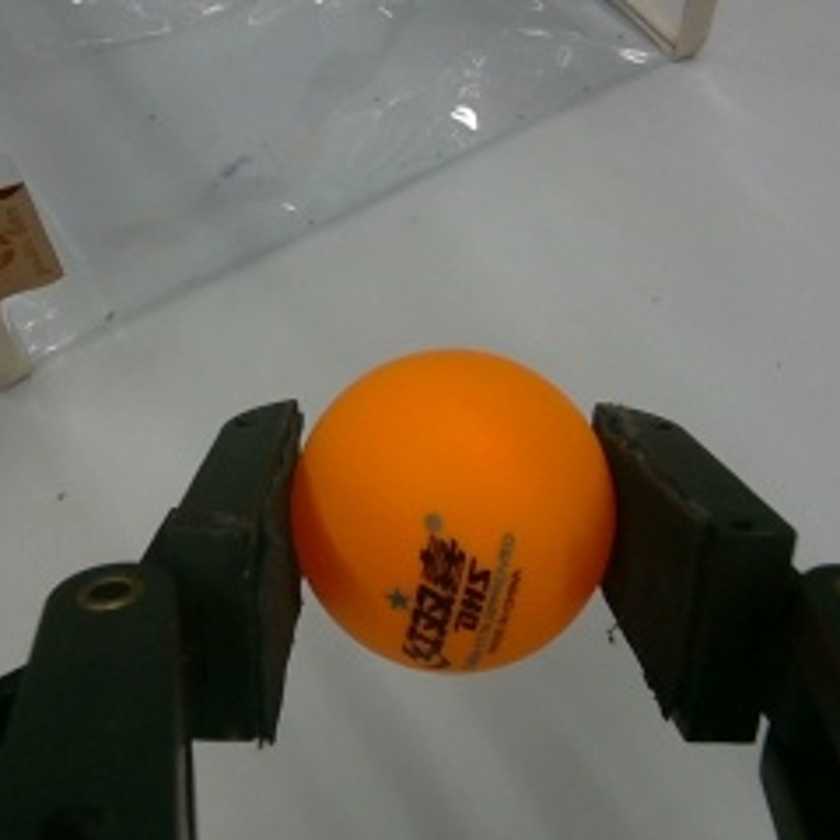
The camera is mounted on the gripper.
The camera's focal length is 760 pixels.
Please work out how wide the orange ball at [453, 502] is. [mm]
33 mm wide.
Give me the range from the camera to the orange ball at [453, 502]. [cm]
Depth: 7 cm.
